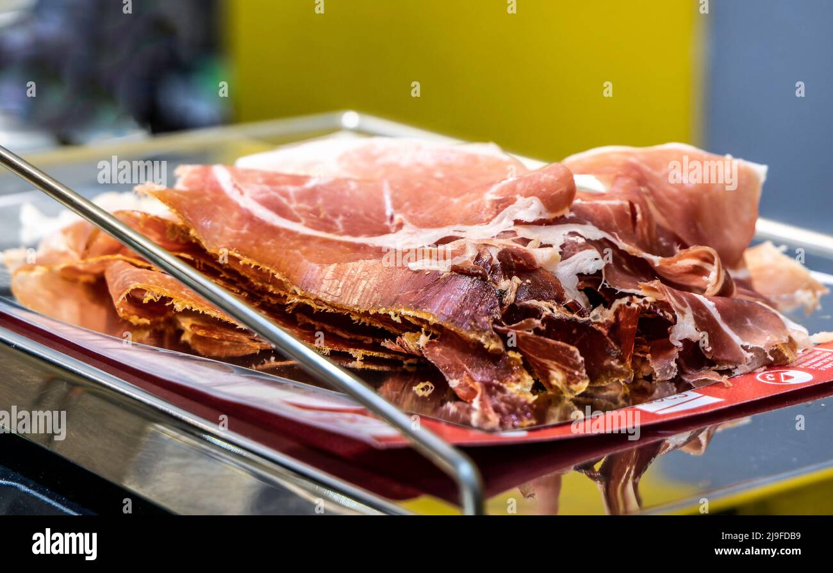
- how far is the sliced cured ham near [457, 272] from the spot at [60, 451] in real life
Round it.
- About 12 cm apart.
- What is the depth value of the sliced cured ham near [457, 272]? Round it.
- Around 44 cm.
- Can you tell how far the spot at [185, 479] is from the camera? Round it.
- The camera is 39 cm from the spot at [185, 479].
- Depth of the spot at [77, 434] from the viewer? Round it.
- 42 cm, roughly.
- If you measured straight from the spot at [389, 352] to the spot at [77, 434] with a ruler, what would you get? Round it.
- The distance is about 9 cm.
